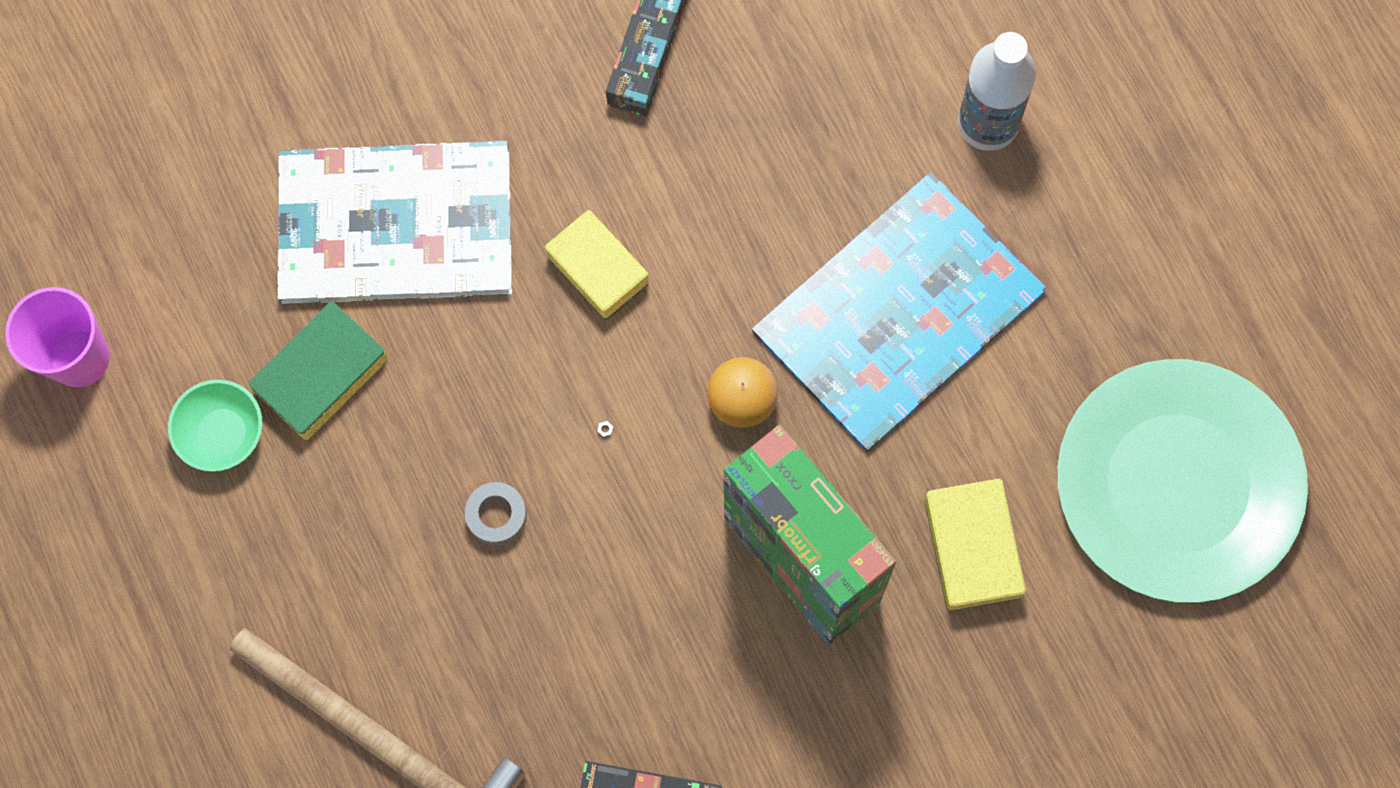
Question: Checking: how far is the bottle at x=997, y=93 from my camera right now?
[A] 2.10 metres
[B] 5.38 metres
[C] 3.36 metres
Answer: [A]

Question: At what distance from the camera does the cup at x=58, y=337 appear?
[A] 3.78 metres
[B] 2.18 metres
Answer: [B]

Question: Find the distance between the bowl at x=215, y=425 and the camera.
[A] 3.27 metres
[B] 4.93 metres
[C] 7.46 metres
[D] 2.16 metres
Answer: [D]

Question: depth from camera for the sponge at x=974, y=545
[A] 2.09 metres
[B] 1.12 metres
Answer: [A]

